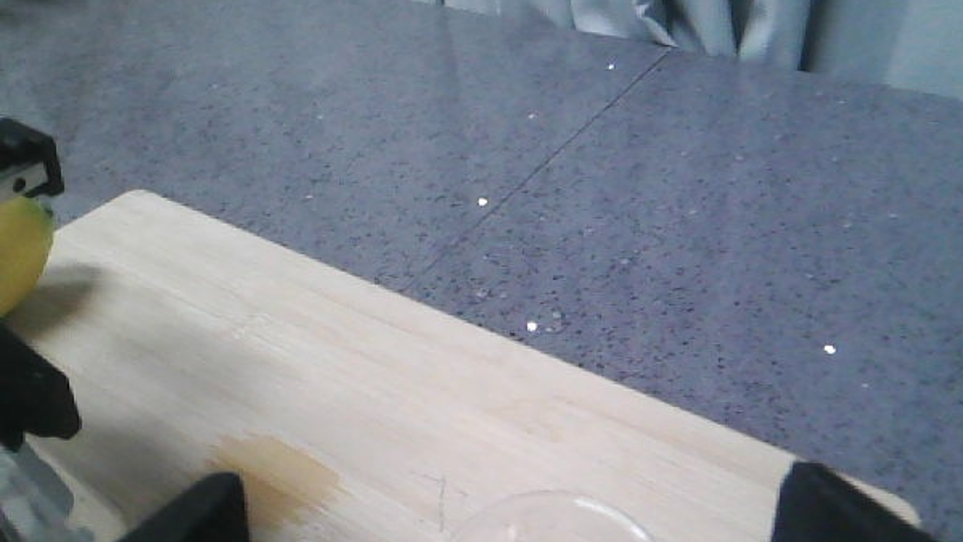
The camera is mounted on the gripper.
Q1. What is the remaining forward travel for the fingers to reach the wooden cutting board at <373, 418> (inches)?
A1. Approximately 6 in

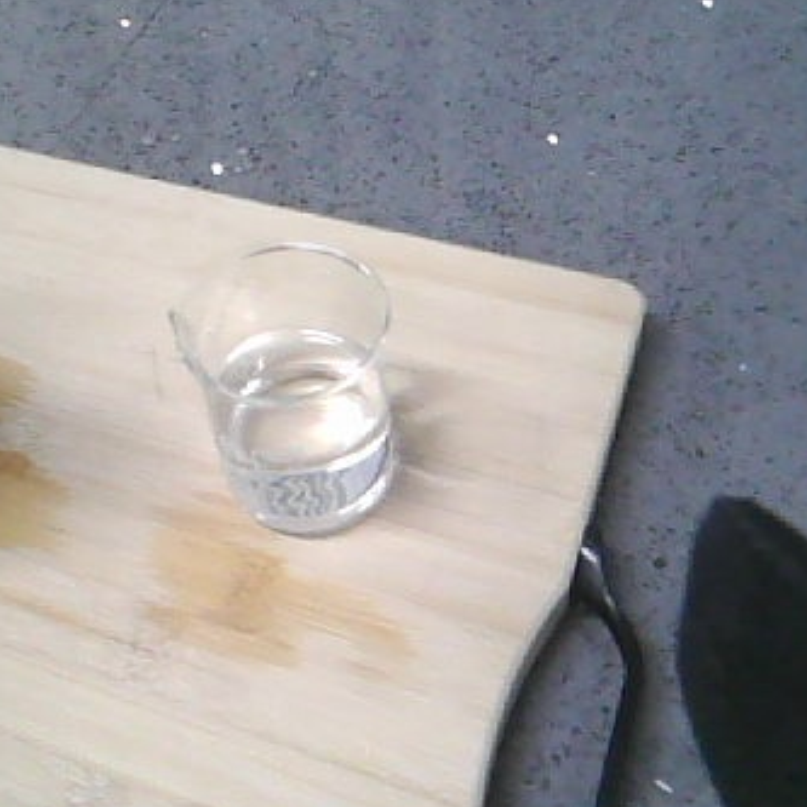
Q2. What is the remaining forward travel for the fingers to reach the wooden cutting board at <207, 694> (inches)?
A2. Approximately 5 in

